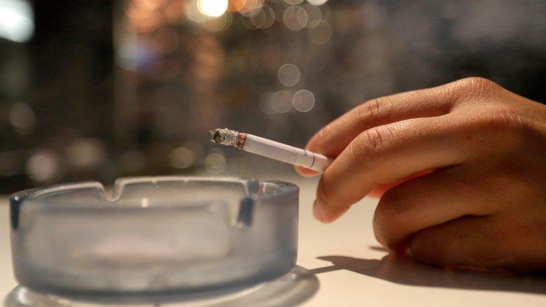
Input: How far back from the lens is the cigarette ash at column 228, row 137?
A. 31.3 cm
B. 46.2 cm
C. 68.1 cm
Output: A
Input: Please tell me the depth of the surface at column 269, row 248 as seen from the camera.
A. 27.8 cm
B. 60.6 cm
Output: A
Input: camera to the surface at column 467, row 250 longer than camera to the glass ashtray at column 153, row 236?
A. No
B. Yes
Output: B
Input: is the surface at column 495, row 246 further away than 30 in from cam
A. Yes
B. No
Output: B
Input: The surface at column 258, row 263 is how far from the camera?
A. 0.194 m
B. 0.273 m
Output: B
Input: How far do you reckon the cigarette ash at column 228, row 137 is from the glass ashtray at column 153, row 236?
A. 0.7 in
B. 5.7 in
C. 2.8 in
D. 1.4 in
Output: C
